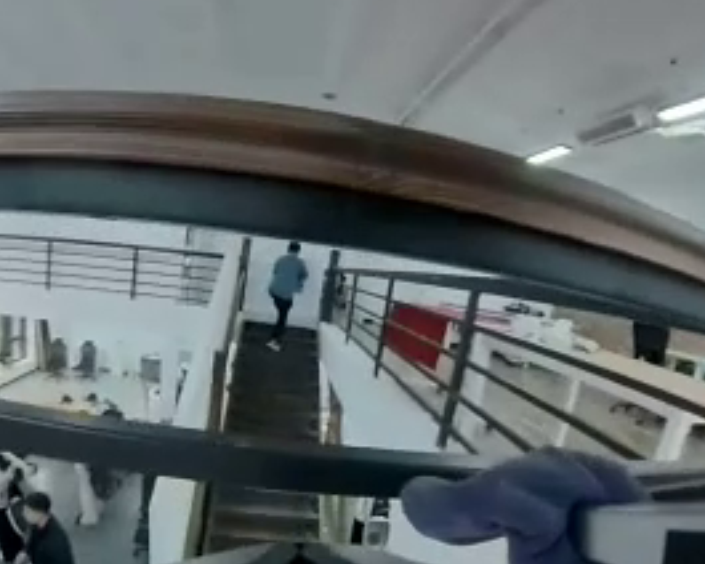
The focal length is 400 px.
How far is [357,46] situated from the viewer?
15.528ft

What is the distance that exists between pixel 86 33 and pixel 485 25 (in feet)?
15.175

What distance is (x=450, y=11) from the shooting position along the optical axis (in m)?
3.806

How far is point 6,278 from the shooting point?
5.592 meters

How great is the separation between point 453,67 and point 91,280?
20.528 ft

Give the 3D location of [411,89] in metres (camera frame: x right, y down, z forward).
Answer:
(0.866, -2.766, 5.642)

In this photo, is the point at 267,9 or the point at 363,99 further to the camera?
the point at 363,99

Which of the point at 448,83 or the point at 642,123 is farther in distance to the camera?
the point at 448,83

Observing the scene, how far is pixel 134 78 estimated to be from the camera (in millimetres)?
5412

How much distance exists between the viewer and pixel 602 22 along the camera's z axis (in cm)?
312.7

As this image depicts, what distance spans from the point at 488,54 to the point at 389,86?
1789 millimetres

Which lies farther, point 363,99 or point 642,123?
point 363,99

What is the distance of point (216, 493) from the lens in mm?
3972

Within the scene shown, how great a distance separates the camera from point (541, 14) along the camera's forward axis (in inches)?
130.01

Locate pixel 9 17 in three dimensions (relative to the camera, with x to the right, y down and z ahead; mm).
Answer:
(-3849, -3345, 3400)

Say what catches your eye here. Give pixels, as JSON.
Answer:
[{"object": "handrail", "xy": [235, 152]}, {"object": "cloth", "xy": [514, 509]}]

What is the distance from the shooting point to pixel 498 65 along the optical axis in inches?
170.90

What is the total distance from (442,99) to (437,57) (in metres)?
0.858
